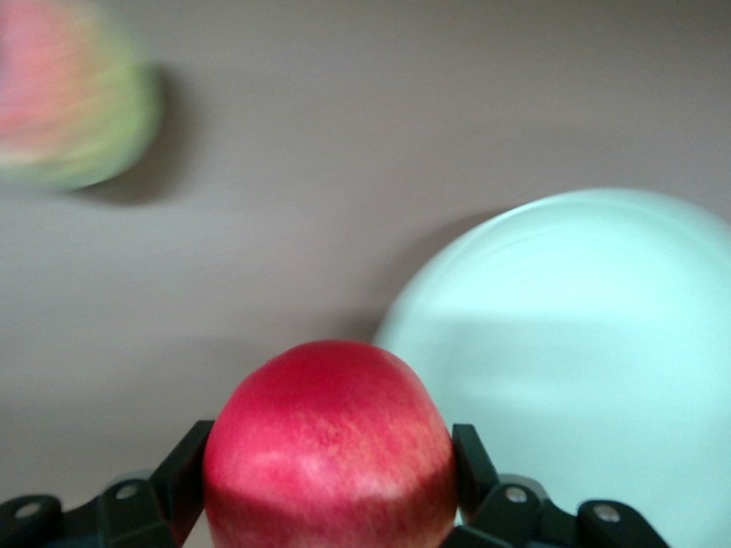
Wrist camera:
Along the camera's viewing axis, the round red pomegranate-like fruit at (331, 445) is 4.4 inches out.
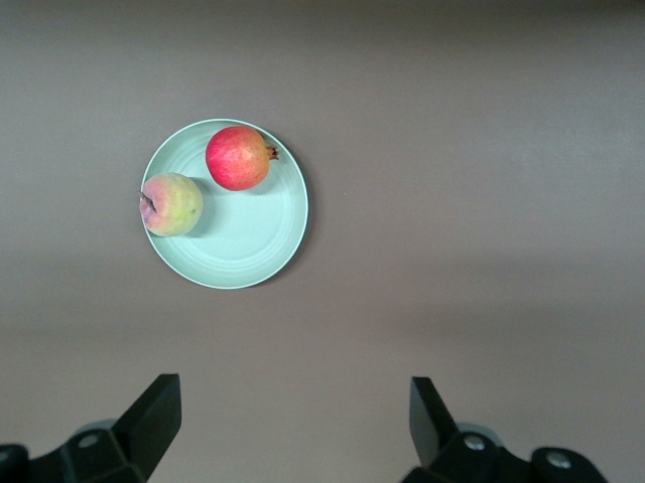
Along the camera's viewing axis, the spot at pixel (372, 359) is 22.2 inches out.
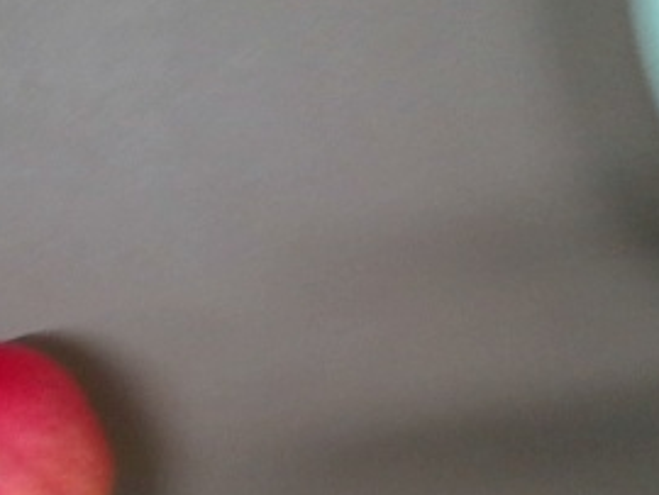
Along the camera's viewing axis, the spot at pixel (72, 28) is 11.6 inches out.
